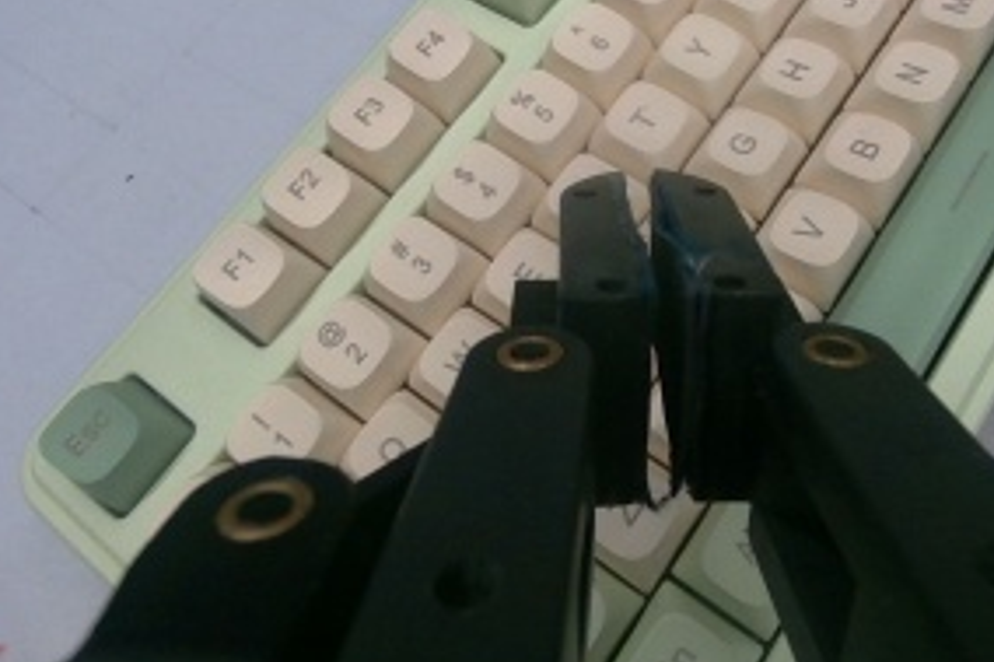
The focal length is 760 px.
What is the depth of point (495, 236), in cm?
14.2
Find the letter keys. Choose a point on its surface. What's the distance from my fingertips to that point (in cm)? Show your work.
Where the fingertips would meet: pixel (632, 255), depth ~ 10.8 cm
Letter keys: pixel (733, 54), depth ~ 14.8 cm
Ahead = object depth - fingertip depth = 14.8 - 10.8 = 4.0 cm
Right of the fingertips ~ 2.1 cm
Down from the fingertips ~ -4.1 cm
Straight-line distance = sqrt(ahead**2 + right**2 + down**2) = sqrt(4.0**2 + 2.1**2 + (-4.1)**2) = 6.1 cm
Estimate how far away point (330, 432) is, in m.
0.129
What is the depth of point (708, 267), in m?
0.086
